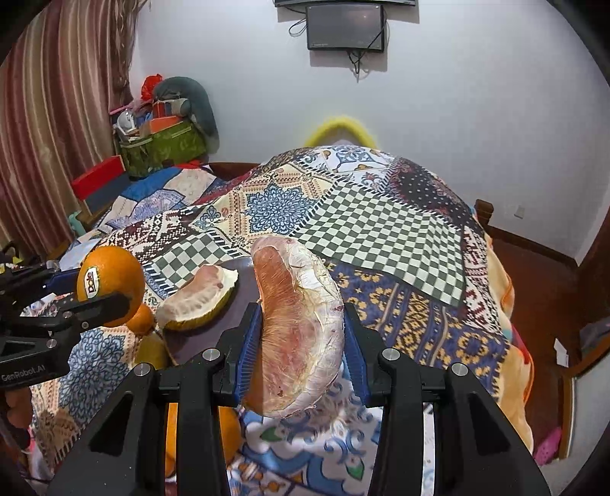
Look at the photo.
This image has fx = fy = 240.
Q: Distance from camera: which is greater, the peeled pomelo segment at (297, 336) or the orange at (228, 431)?
A. the orange
B. the peeled pomelo segment
A: A
Q: From where this photo was taken, how far away is pixel (404, 163)?
A. 1082 millimetres
B. 496 millimetres
A: B
Q: What is the distance between the camera and pixel (125, 340)?
A. 319 millimetres
B. 207 millimetres
C. 135 millimetres
D. 88 millimetres
A: B
Q: quick check: pixel (299, 80) or pixel (371, 158) closer to cam?
A. pixel (371, 158)
B. pixel (299, 80)
A: A
Q: Which of pixel (110, 189) and pixel (202, 239) is at the front, depth-wise?
A. pixel (202, 239)
B. pixel (110, 189)
A: A
Q: Kindly provide the distance between the orange at (228, 431) and the peeled pomelo segment at (297, 336).
A. 105 millimetres
B. 65 millimetres
C. 172 millimetres
D. 40 millimetres
A: A
Q: How far is pixel (229, 221) from where the picture was taken?
A. 653 millimetres
B. 117 millimetres
C. 208 millimetres
D. 368 millimetres
A: D
